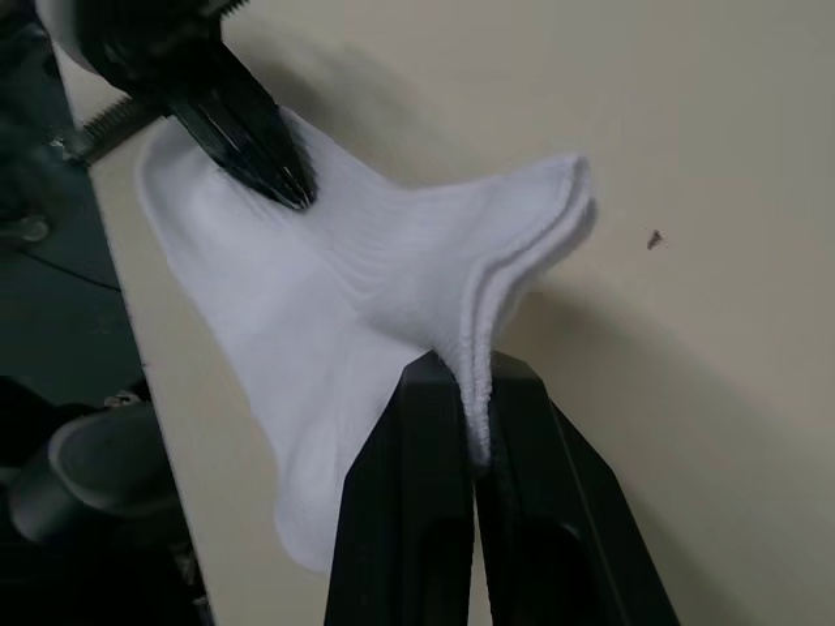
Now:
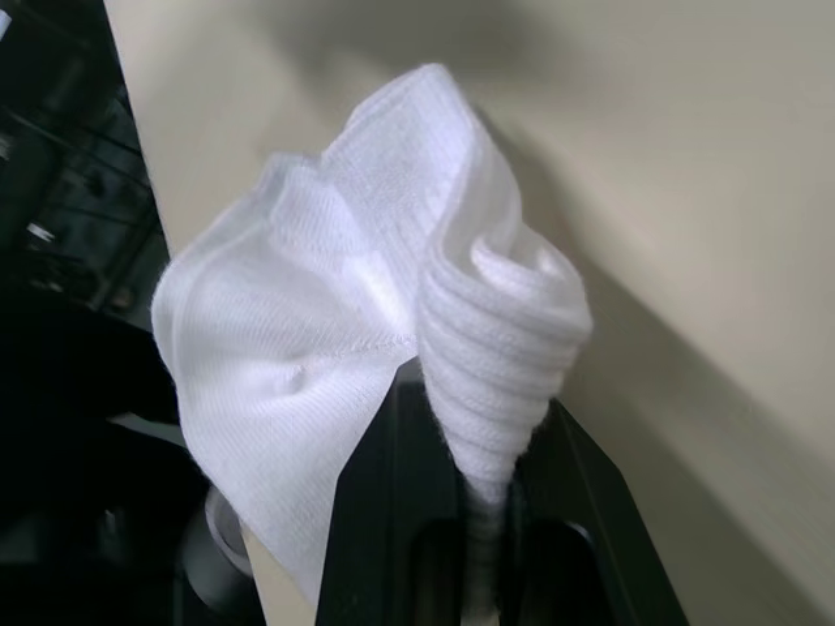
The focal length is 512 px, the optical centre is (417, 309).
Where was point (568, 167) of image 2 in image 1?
[405, 158]
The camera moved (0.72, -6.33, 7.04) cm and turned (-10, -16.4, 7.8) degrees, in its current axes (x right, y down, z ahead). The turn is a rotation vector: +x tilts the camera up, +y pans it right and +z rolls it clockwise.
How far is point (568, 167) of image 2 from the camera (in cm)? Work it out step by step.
In image 1: (405, 158)
Lens distortion: small
Without the rotation = (405, 158) rotated by (10, 16.4, -7.8) degrees = (530, 41)
Shift in y = 41 - 167 = -126 px
Pixels from centre = 41 - 309 = -268 px
Depth = (focal length * move down - pixels from centre * move ahead) / shift = (512 * (-6.33) - (-268) * 7.04) / (-126) = (-3240.96 - (-1886.72)) / (-126) = -1354.24 / (-126) = 10.7 cm
